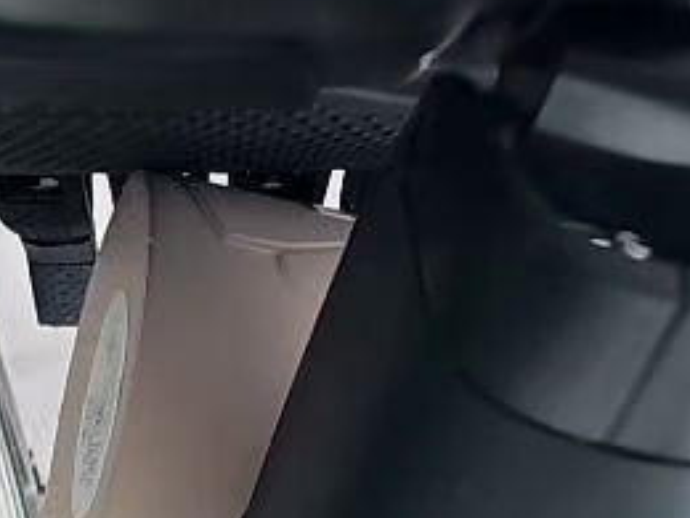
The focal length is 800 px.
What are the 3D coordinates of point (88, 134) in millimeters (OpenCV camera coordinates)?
(-27, -13, 82)

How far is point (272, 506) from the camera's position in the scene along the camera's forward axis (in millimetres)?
73

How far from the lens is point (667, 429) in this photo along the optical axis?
6.0cm

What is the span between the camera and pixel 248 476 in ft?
0.280

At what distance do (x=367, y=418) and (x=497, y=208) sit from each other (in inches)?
0.75

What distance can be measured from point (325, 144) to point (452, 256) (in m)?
0.032

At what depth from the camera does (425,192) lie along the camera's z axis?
2.47 inches

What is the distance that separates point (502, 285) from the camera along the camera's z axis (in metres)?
0.058

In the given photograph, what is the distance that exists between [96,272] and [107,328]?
0.044ft

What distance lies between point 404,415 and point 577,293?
1.6 centimetres

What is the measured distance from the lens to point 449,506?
63mm

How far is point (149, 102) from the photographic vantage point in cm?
6.2

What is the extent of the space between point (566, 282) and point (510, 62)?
0.016 meters

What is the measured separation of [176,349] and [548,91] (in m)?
0.048

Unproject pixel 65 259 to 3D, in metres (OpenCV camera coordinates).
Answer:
(-0.048, 0.000, 0.133)

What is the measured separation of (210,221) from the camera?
0.311ft

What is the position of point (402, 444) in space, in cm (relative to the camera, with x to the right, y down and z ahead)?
(0.4, 1.4, 6.3)

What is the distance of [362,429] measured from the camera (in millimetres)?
64
